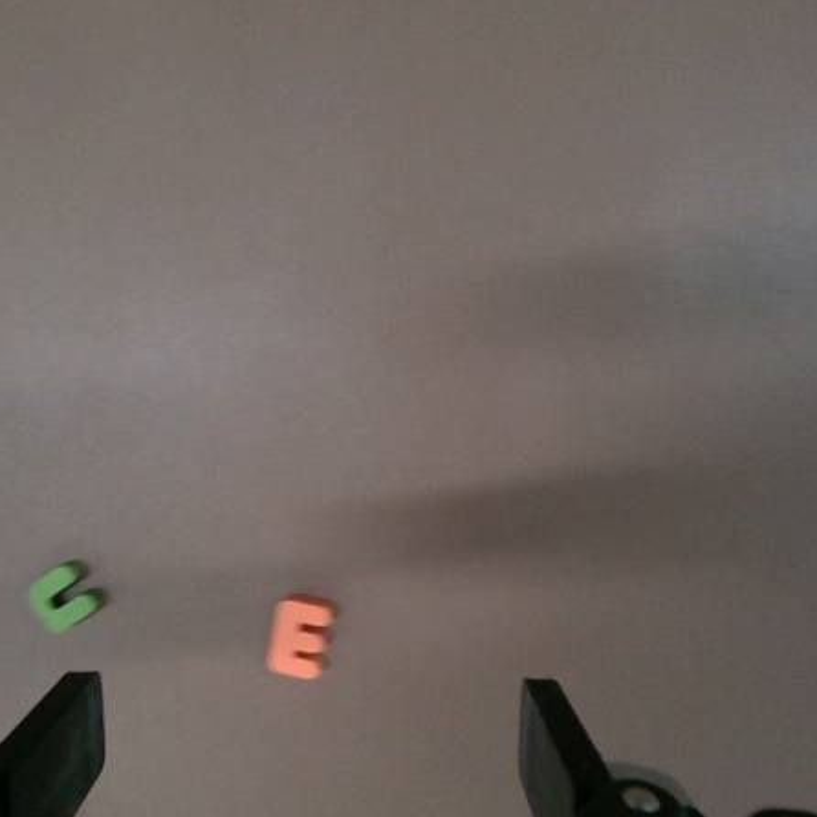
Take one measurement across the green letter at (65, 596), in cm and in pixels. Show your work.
Physical size ≈ 2.4 cm
Edges: (51, 572), (80, 621)
Size in pixels = √((80 − 51)² + (621 − 572)²) = 57 px
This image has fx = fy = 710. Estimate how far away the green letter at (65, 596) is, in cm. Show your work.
Depth = focal length × physical size ÷ size in pixels = 710 × 2.4 ÷ 57 = 29.9 cm
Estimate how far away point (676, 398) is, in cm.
26.0
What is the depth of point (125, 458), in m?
0.286
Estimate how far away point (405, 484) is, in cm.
27.5
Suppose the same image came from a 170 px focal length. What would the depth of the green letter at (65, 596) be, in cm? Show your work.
Depth = focal length × physical size ÷ size in pixels = 170 × 2.4 ÷ 57 = 7.2 cm
